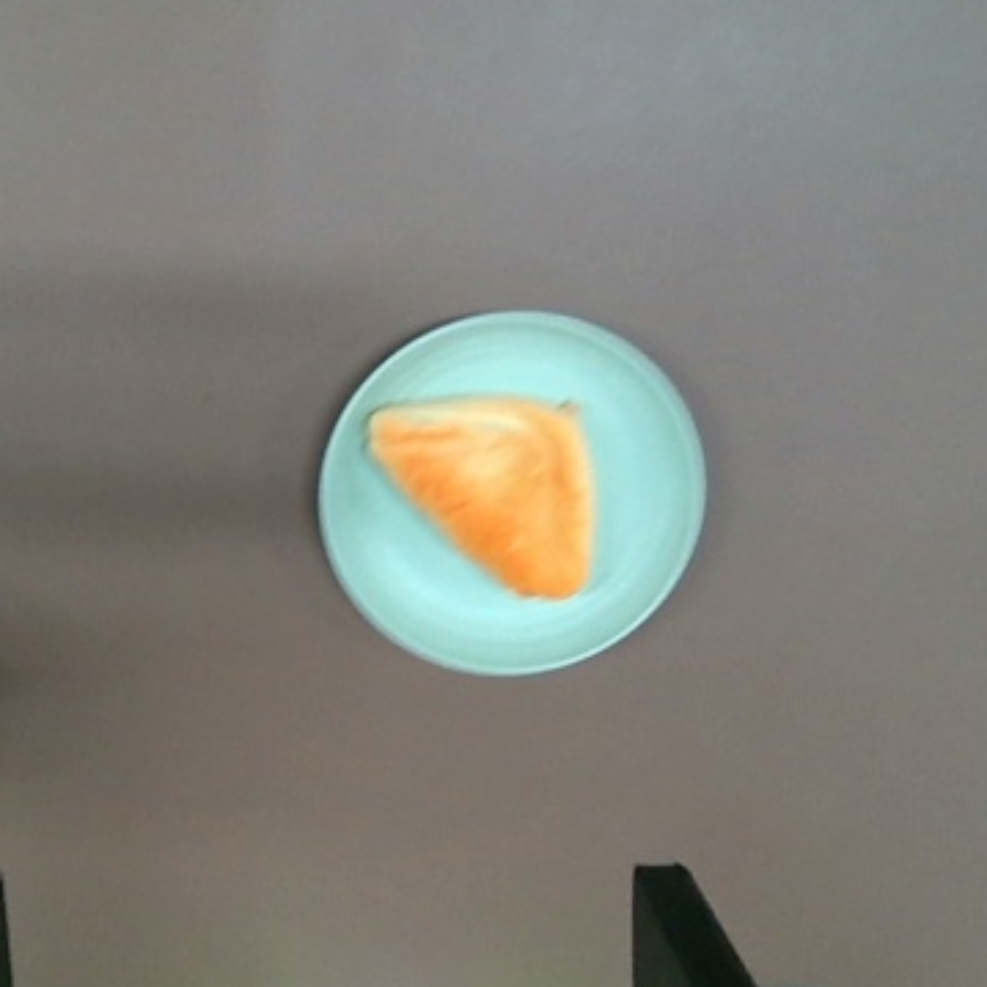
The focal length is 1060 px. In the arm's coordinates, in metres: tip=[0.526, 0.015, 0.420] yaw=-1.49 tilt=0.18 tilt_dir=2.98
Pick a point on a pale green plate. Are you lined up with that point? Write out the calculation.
Pale green plate: at (435, 603)
Where the gripper would land: (416, 354)
Error right in the picture ≈ 0.010 m
Error up in the picture ≈ -0.140 m
Picture right, in the arm's axes = (cos(yaw), sin(yaw)) = (cos(-1.49), sin(-1.49)) = (0.081, -0.997)
Picture up, in the arm's axes = (-sin(yaw), cos(yaw)) = (0.997, 0.081)
Move = error right × picture right + error up × picture up = 0.010 × (0.081, -0.997) + (-0.140) × (0.997, 0.081) = (-0.139, -0.021) m
Target = tip + move = (0.526, 0.015) + (-0.139, -0.021) = (0.387, -0.006) m
Length of the move = √((-0.139)² + (-0.021)²) = 0.141 m
Lined up (within 0.02 m)? 0.141 ≥ 0.02, so no
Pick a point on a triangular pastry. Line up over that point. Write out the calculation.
Triangular pastry: at (498, 466)
Where the gripper would land: (416, 354)
Error right in the picture ≈ 0.043 m
Error up in the picture ≈ -0.055 m
Picture right, in the arm's axes = (cos(yaw), sin(yaw)) = (cos(-1.49), sin(-1.49)) = (0.081, -0.997)
Picture up, in the arm's axes = (-sin(yaw), cos(yaw)) = (0.997, 0.081)
Move = error right × picture right + error up × picture up = 0.043 × (0.081, -0.997) + (-0.055) × (0.997, 0.081) = (-0.051, -0.047) m
Target = tip + move = (0.526, 0.015) + (-0.051, -0.047) = (0.475, -0.032) m
Length of the move = √((-0.051)² + (-0.047)²) = 0.069 m
Already lined up (within 0.02 m)? 0.069 ≥ 0.02, so no
